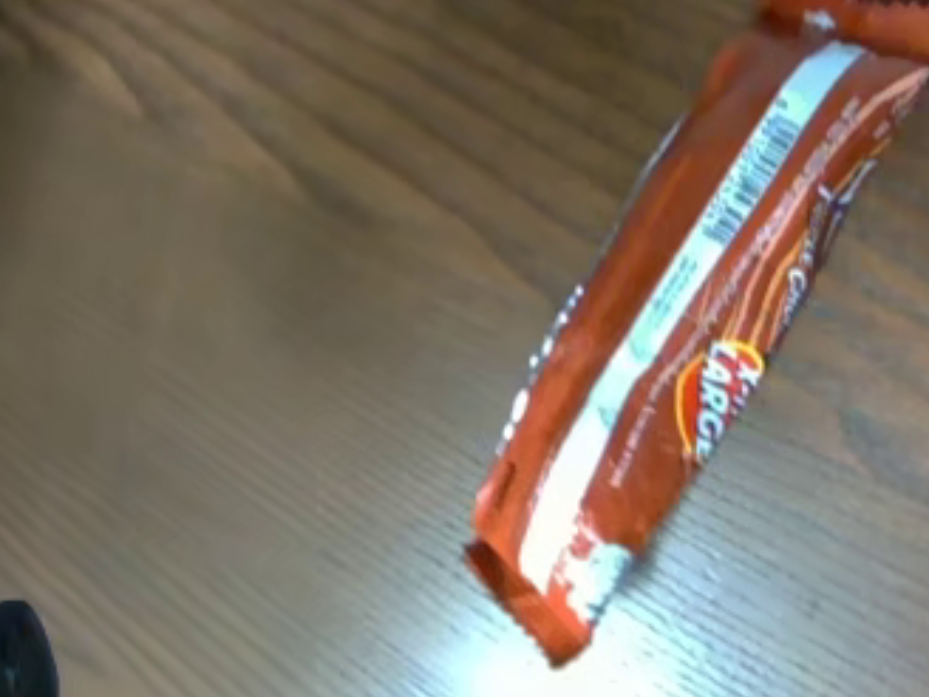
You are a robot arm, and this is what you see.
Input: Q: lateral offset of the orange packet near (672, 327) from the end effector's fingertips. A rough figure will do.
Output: Right: 4 cm
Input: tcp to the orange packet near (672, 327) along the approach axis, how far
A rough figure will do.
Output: ~13 cm
